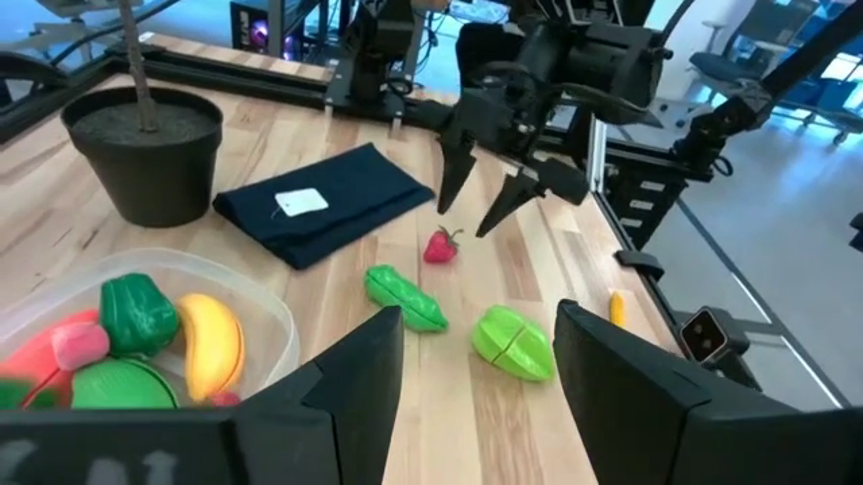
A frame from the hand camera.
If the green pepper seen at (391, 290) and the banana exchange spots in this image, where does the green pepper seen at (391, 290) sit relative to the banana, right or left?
Left
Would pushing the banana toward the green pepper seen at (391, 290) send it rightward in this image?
Yes
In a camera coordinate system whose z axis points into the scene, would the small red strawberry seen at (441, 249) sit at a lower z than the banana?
No
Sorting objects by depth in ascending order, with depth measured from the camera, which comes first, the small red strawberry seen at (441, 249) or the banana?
The banana
